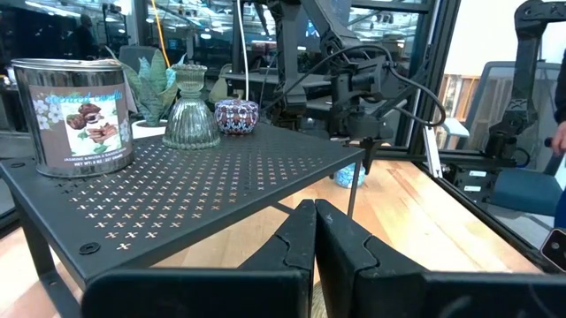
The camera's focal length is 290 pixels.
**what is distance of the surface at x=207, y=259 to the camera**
Approximately 35.6 cm.

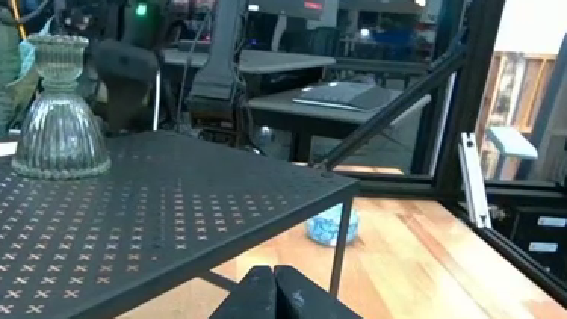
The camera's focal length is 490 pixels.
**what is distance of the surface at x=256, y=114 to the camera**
Approximately 111.3 cm.

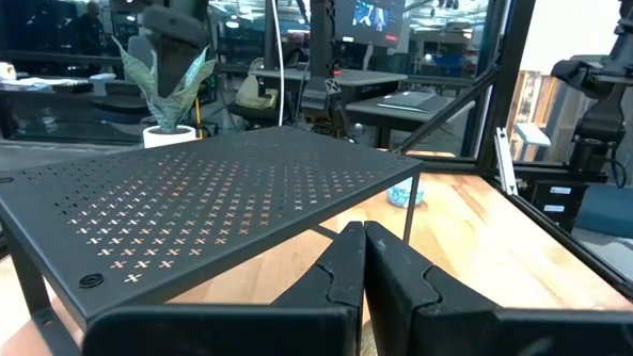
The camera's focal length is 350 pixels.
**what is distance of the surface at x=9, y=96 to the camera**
Approximately 172.3 cm.

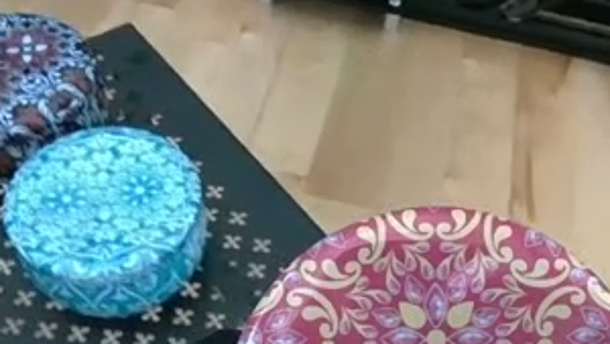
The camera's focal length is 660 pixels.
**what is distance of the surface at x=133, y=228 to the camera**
Approximately 21.5 cm.

